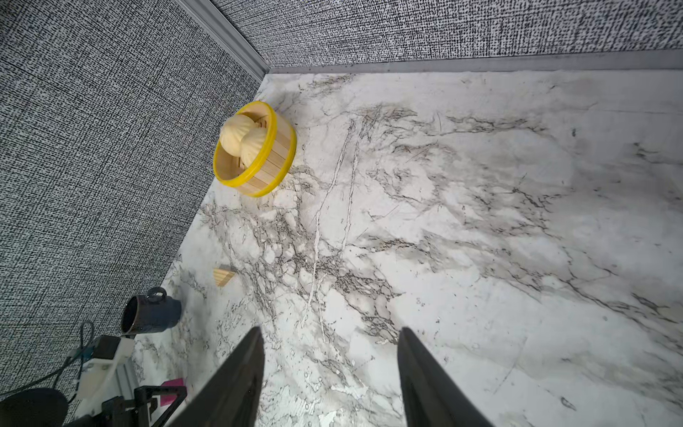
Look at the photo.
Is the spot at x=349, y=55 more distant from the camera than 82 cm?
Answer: no
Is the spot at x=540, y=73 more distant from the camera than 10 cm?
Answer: yes
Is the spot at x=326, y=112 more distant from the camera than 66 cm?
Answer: no
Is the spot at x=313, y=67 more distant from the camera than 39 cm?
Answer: yes
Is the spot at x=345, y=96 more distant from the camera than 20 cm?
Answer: yes
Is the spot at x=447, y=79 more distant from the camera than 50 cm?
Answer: no
